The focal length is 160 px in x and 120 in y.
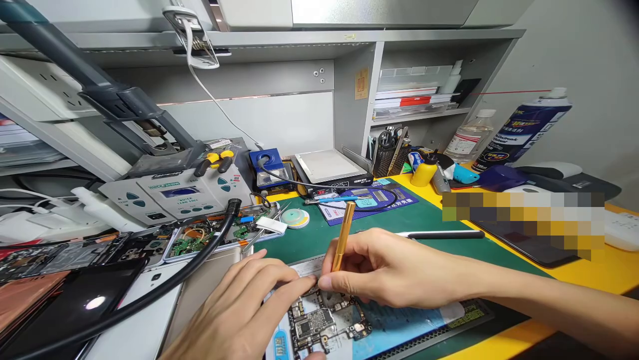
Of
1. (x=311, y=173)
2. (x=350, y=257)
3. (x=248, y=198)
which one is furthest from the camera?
(x=311, y=173)

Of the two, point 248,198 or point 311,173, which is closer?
point 248,198

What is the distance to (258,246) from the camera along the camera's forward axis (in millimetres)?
266

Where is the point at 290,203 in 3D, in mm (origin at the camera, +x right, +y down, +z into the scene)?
(-56, 68, 344)

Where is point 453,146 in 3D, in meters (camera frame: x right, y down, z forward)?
(0.379, -0.122, 0.442)

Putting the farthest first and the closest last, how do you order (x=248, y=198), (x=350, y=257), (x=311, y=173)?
1. (x=311, y=173)
2. (x=248, y=198)
3. (x=350, y=257)

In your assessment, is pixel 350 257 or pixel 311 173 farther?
pixel 311 173

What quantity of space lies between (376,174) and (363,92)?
238mm

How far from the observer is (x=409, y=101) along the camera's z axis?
343 mm

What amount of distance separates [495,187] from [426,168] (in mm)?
154

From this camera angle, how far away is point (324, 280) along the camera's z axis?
0.149m

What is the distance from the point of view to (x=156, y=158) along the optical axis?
0.889 ft

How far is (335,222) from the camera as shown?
29.3 cm

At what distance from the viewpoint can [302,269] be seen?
0.194 meters

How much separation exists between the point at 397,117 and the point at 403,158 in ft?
0.419

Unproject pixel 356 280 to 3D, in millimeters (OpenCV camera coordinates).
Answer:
(33, 113, 136)

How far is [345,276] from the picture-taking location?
0.470 ft

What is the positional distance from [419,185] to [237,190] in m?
0.395

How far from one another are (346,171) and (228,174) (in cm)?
23.4

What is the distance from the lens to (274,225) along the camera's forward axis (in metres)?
0.271

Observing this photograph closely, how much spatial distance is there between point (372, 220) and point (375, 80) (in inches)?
13.74

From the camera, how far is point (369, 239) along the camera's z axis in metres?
0.145
